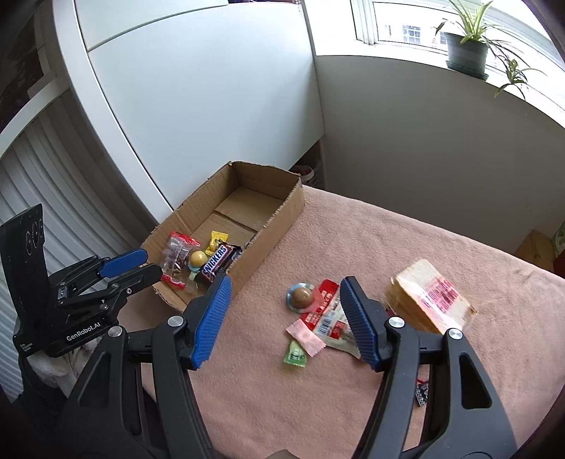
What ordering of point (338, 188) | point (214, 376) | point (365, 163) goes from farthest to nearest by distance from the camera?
1. point (338, 188)
2. point (365, 163)
3. point (214, 376)

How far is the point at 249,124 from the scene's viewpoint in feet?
1.588

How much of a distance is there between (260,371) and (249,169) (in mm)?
334

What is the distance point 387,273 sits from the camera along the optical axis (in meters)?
0.264

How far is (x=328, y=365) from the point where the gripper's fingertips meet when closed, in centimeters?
15.4

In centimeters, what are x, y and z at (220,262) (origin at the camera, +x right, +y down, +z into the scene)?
(-9.0, 5.6, 29.7)

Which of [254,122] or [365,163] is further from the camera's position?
[365,163]

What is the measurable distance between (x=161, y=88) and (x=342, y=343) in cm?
46.4

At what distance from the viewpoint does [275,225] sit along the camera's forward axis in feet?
0.983

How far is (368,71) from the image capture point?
0.514m

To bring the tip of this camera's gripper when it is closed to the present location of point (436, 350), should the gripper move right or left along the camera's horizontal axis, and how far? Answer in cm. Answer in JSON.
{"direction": "right", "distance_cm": 5.5}

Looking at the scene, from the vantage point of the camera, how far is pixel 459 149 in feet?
1.630

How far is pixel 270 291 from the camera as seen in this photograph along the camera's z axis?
283 mm

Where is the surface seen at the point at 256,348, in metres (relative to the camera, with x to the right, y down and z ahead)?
(-0.033, 0.152, 0.233)

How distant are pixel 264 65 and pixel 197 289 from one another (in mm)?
518

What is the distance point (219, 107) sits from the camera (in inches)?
15.54

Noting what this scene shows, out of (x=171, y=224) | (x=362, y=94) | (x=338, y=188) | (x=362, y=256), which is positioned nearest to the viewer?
(x=362, y=256)

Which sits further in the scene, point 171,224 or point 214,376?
point 171,224

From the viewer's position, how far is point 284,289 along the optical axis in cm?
28.2

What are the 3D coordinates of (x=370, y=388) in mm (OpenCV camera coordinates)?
(95, 182, 174)

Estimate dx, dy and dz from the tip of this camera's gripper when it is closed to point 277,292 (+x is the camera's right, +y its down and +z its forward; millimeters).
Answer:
(-10, 56, 151)

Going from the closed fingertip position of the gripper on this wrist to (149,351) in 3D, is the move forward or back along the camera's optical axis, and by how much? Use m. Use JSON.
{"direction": "back", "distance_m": 0.071}

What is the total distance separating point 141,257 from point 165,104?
0.269 m

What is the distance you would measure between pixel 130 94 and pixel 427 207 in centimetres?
96.5

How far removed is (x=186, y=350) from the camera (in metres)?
0.062

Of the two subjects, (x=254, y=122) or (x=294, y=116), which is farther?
(x=294, y=116)

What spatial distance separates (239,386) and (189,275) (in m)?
0.176
